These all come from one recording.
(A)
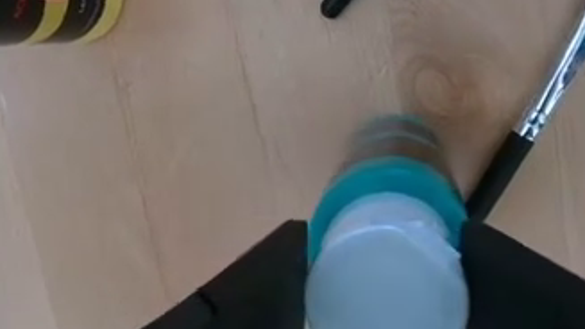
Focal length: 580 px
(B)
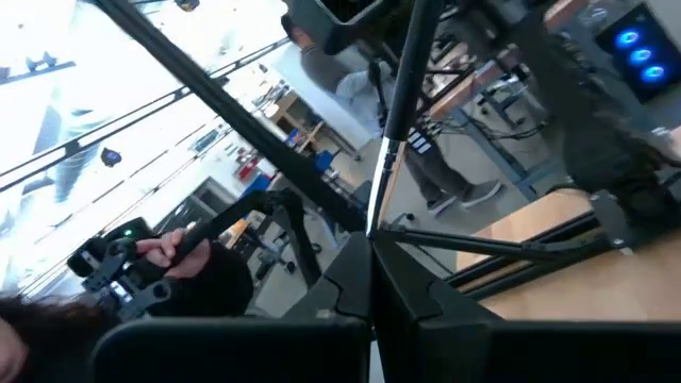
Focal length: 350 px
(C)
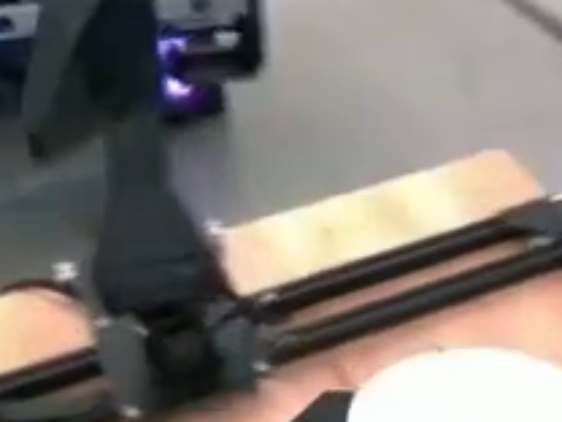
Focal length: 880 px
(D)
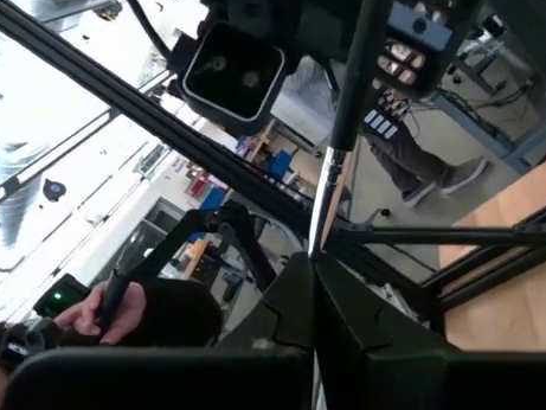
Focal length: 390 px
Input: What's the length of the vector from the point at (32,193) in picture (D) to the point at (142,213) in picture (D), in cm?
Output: 143.7 centimeters.
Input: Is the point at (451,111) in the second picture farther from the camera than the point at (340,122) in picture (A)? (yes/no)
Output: Yes.
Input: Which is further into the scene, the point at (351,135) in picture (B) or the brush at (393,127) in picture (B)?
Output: The point at (351,135) in picture (B).
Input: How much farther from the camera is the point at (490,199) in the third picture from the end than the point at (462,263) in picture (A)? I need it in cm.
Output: 218.1 centimeters.
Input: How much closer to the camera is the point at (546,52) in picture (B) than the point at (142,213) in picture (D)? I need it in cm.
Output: 466.7 centimeters.
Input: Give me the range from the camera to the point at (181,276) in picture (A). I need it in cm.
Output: 21.3 centimeters.
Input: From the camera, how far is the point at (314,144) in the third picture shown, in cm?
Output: 249.7 centimeters.
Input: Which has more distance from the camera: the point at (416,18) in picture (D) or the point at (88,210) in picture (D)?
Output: The point at (88,210) in picture (D).
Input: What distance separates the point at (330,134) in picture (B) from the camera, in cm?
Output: 576.6 centimeters.
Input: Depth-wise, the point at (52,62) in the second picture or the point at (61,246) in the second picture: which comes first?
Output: The point at (52,62) in the second picture.
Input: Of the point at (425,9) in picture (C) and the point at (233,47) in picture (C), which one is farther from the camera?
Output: The point at (425,9) in picture (C).
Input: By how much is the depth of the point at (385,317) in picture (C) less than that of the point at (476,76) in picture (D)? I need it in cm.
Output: 184.4 centimeters.
